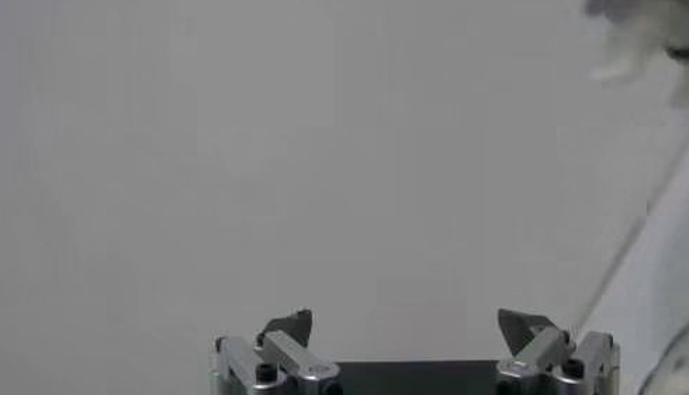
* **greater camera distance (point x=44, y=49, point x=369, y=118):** Point x=44, y=49
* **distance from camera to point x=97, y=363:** 877 mm
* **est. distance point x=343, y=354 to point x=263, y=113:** 402 mm
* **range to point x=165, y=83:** 767 mm
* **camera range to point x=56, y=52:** 810 mm
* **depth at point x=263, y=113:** 729 mm
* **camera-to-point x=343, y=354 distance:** 737 mm
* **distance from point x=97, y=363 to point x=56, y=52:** 551 mm
